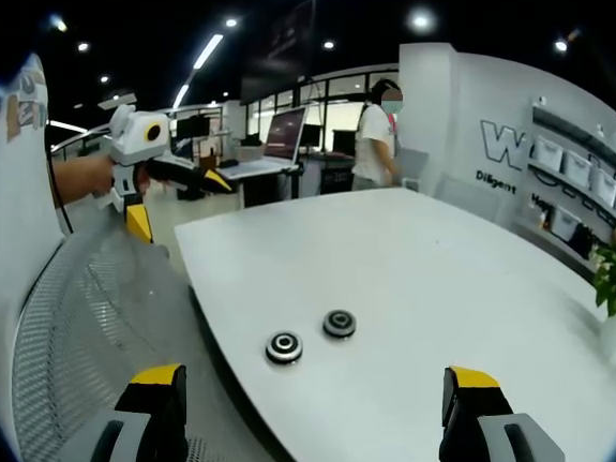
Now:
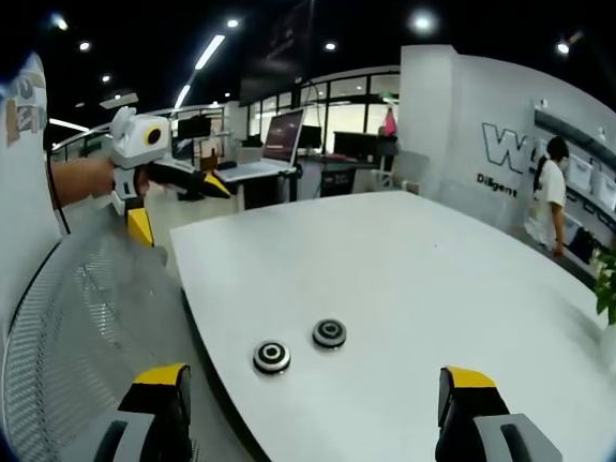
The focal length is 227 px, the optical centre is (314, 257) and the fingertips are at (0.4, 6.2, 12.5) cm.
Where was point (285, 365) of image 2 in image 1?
[297, 355]
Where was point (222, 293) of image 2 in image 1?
[228, 287]
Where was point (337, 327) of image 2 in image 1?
[347, 317]
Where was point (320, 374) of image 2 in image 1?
[330, 366]
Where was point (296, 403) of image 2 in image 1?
[307, 395]
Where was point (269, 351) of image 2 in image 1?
[282, 341]
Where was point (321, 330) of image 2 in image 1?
[332, 320]
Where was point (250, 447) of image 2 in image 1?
[264, 439]
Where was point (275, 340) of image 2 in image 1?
[288, 330]
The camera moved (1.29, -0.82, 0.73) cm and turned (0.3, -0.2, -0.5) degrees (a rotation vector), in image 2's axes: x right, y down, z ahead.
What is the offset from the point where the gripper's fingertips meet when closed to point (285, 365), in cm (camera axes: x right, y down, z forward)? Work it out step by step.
Same point in image 1: (297, 355)
Lens distortion: too large to triangulate
Depth ≈ 22.7 cm
Right of the camera ≈ -3.2 cm
Down from the camera ≈ 11.8 cm
From the fingertips = (right, down, depth) − fingertips = (-3.2, 11.8, 22.7) − (0.4, 6.2, 12.5) = (-3.6, 5.6, 10.2) cm
Would closing now pinch that exact spot? no
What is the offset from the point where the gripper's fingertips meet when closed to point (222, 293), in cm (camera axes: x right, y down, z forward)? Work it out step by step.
Same point in image 1: (228, 287)
Lens distortion: small
With the camera's turn undone = (228, 287) rotated by (-0.3, 0.2, 0.5) degrees = (229, 287)
Shift in x = 229 − 222 = 7 px, too small to triangulate
Depth ≈ 34.6 cm
Right of the camera ≈ -15.0 cm
Down from the camera ≈ 5.8 cm
From the fingertips = (right, down, depth) − fingertips = (-15.0, 5.8, 34.6) − (0.4, 6.2, 12.5) = (-15.4, -0.4, 22.1) cm
Would closing now pinch that exact spot? no
